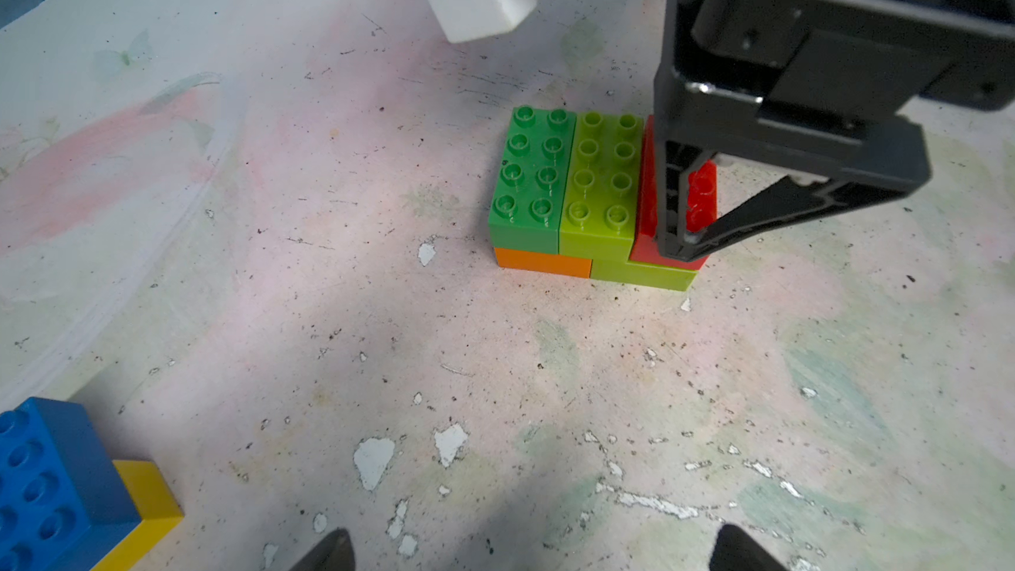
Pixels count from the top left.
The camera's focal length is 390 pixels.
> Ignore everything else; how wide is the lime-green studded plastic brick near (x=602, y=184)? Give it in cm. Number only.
3.0
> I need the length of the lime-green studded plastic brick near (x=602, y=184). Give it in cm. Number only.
6.3
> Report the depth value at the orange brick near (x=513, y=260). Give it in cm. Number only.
19.3
